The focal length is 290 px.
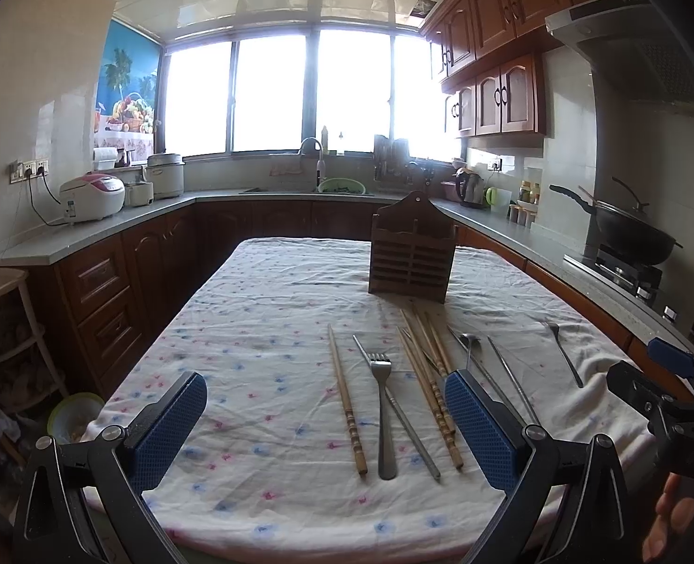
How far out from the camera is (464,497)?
0.550ft

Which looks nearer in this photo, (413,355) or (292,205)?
(413,355)

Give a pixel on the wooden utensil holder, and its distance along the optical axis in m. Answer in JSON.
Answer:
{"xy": [412, 253], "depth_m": 0.485}

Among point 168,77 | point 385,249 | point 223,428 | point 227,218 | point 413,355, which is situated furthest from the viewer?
point 168,77

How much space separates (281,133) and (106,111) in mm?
1420

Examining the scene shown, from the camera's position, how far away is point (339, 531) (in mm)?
143

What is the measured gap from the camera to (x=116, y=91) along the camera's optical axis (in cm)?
119.4

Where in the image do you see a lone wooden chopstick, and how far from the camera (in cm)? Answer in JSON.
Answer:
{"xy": [347, 403], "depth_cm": 26.7}

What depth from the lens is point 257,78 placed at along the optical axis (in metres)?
1.898

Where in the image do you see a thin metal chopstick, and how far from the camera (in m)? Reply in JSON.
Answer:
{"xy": [399, 412], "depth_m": 0.261}

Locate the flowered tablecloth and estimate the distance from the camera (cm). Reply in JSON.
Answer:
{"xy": [254, 356], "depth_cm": 32.7}

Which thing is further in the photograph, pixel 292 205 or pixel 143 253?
pixel 292 205

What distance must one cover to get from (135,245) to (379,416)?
3.991ft

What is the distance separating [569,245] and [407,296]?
0.884 meters

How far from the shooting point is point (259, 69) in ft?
6.136

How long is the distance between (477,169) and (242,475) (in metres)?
2.423

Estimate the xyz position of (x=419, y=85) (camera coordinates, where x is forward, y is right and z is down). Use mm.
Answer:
(1995, 651, -1668)

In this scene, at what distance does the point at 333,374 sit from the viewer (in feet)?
1.018

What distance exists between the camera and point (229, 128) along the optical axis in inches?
79.56

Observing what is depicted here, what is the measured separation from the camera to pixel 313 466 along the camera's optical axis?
19.7 cm

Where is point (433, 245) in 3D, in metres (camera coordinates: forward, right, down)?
(0.472, 0.146, -0.061)

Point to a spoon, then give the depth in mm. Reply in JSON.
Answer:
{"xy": [471, 340], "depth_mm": 384}
